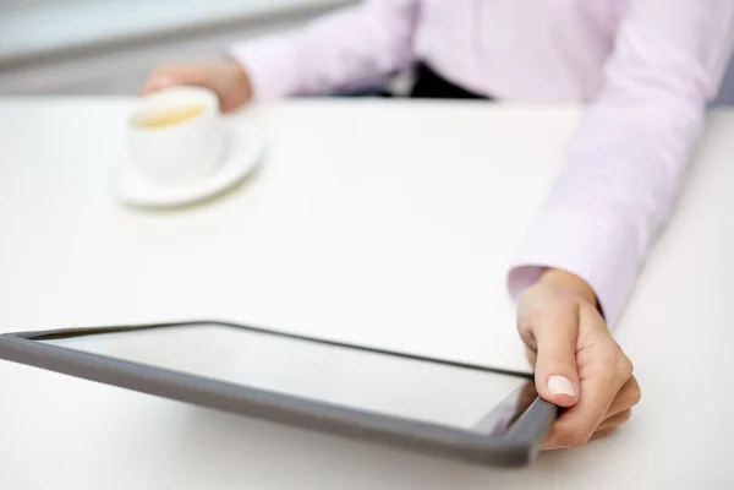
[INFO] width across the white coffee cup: 91 millimeters
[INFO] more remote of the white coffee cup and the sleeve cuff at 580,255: The white coffee cup
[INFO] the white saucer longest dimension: 140 millimeters
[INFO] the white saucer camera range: 1002 millimeters
